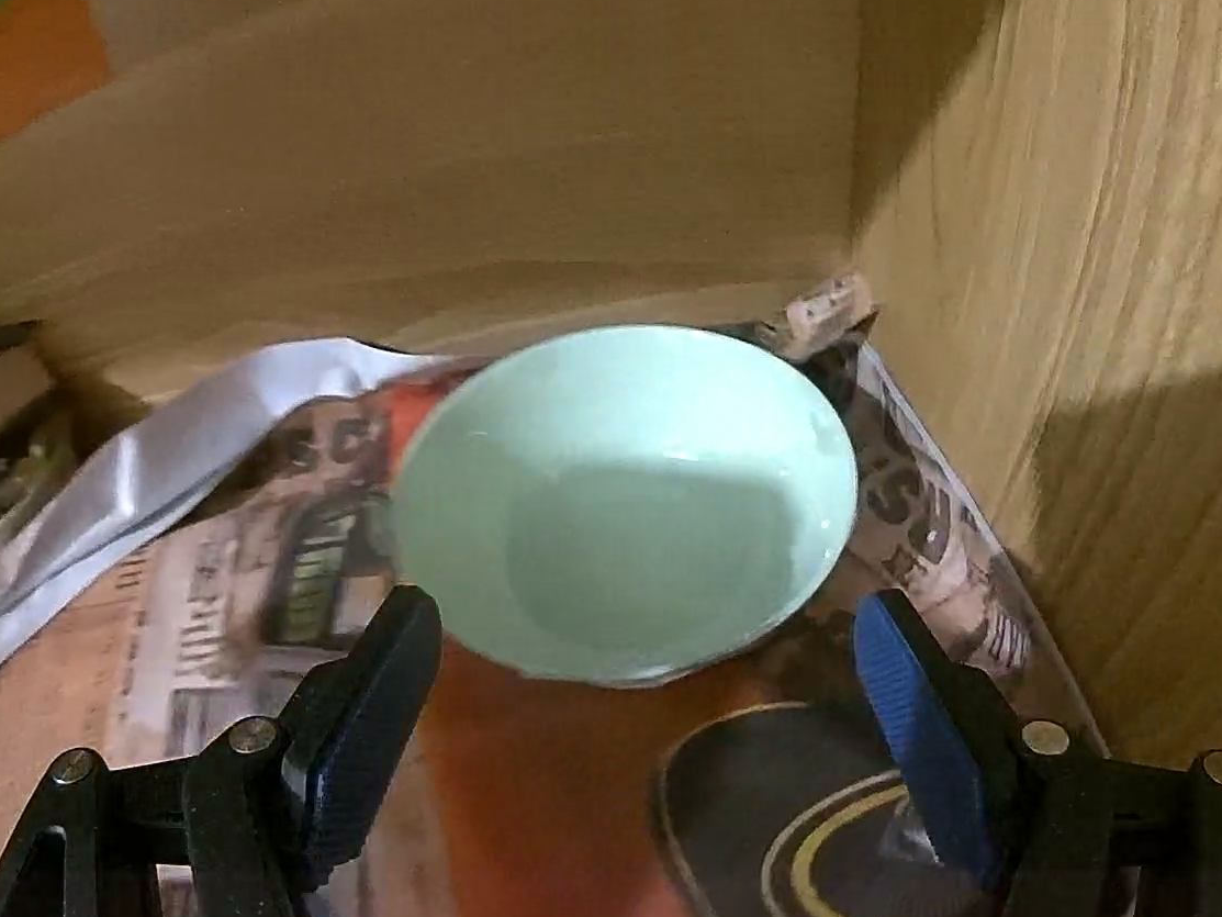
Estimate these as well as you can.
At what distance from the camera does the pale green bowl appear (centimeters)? Around 25.8 cm.
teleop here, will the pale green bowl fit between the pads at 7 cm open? No.
